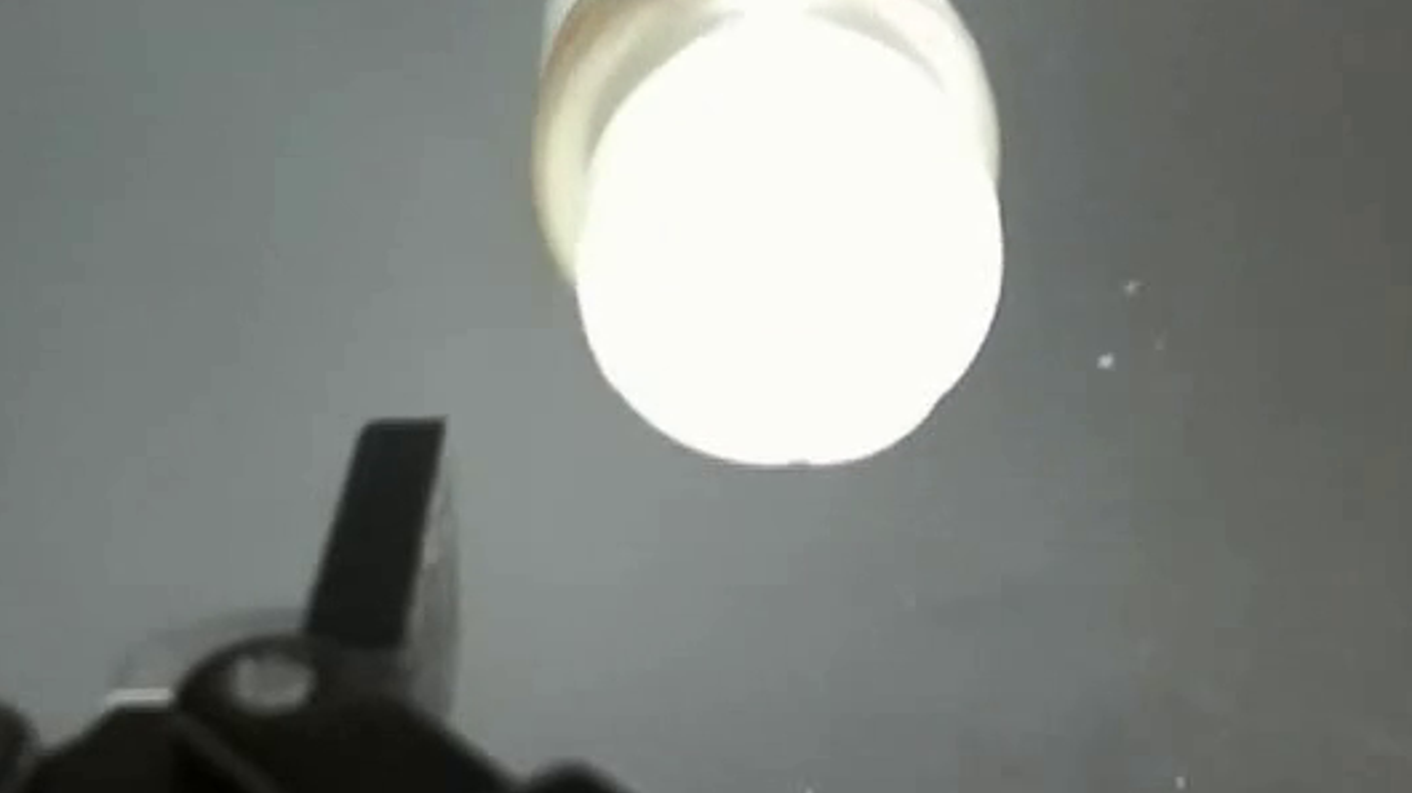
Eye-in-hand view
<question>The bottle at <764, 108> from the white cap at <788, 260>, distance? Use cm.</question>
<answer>1.5 cm</answer>
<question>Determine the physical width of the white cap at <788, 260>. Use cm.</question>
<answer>4.0 cm</answer>
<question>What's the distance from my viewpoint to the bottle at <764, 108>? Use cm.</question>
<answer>17.9 cm</answer>
